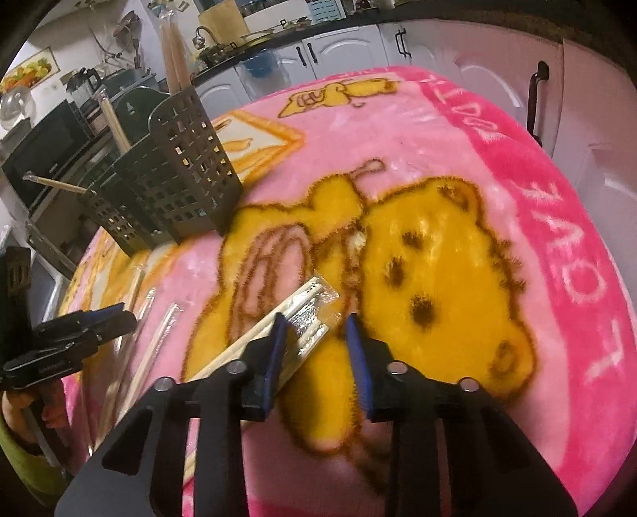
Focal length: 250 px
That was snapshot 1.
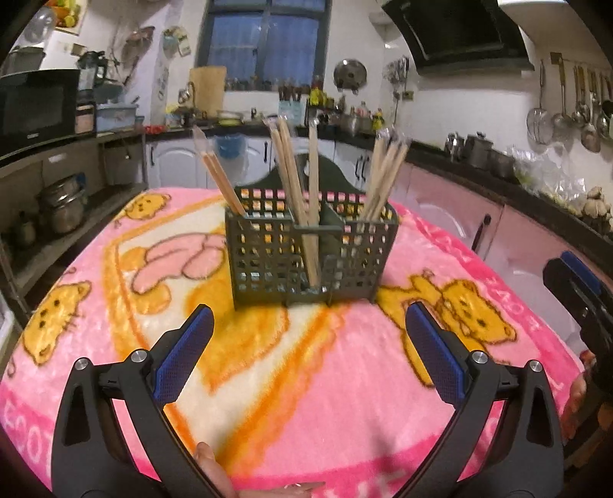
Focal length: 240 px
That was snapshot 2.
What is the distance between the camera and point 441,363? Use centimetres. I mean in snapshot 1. 9.4 cm
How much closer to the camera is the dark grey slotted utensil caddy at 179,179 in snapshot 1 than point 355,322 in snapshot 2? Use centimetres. 9.3 cm
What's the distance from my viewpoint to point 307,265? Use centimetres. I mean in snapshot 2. 26.3 cm
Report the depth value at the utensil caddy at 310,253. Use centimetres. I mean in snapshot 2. 26.0 cm
